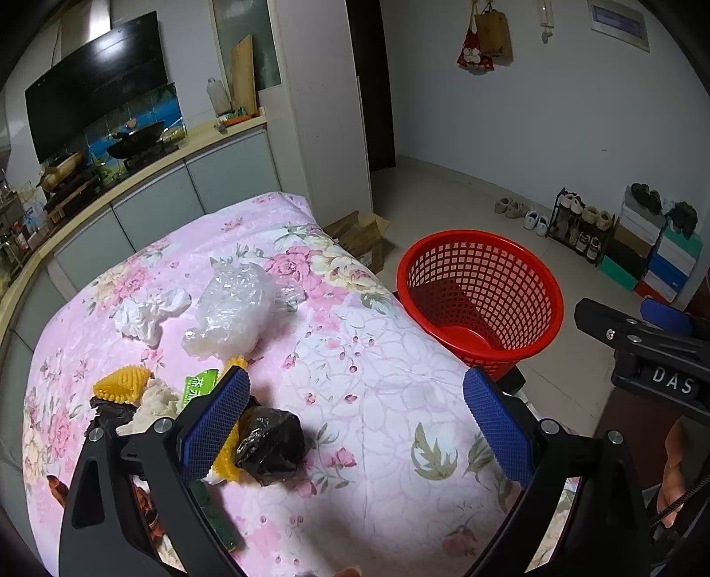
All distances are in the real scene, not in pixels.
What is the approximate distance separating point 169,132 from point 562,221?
233.8 centimetres

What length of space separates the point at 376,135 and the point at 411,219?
1.01 m

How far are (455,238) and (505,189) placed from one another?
177.4 centimetres

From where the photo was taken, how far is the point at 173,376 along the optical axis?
22.2 centimetres

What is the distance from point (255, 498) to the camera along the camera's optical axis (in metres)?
0.14

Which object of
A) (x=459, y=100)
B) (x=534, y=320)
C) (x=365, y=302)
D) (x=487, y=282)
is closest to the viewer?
(x=365, y=302)

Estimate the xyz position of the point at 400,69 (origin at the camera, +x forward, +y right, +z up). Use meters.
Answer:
(1.635, 0.371, 1.825)

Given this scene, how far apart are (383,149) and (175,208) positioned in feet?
6.09

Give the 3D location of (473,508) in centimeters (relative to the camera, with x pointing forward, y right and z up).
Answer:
(12.4, 7.7, -13.8)

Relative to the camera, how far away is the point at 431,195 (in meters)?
1.82

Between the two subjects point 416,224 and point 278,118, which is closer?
point 278,118

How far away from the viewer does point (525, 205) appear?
1566mm

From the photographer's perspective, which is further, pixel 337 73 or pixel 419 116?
pixel 419 116

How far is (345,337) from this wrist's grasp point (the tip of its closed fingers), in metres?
0.10

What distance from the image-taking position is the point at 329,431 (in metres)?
0.18

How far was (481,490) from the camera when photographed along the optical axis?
0.13 meters

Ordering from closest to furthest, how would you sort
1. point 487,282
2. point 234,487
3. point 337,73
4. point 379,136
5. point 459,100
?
point 234,487 → point 487,282 → point 337,73 → point 459,100 → point 379,136

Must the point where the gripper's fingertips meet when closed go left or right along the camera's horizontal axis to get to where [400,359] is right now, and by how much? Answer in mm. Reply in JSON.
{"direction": "right", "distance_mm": 37}

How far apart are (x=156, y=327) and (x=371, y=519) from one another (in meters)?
0.30

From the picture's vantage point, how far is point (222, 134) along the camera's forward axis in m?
0.88

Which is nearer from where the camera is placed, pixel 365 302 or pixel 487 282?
pixel 365 302

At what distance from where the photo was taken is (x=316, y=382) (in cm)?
20.6

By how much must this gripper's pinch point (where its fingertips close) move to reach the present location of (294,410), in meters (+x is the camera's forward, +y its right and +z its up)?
(0.060, -0.045, -0.052)

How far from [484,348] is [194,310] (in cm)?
43.6

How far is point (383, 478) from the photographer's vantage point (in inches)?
5.94

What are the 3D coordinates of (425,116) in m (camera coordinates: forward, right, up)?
(1.814, 0.577, 1.433)

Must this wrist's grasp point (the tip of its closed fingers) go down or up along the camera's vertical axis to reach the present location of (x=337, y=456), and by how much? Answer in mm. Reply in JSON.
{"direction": "down", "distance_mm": 75}
